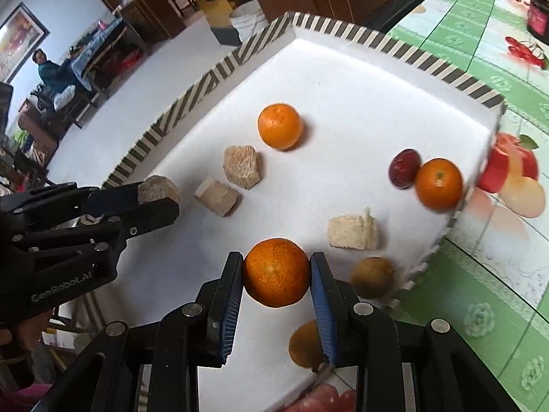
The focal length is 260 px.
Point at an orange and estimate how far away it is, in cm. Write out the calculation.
Location: (277, 271)
Opposite edges: (276, 237), (276, 308)
Span in the image = 308 - 237 = 71 px
Physical span ≈ 3.2 cm
Depth = focal length * physical span / span in the image = 260 * 3.2 / 71 = 11.7 cm
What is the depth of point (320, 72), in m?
0.220
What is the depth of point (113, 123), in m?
2.265
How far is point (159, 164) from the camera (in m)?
0.235
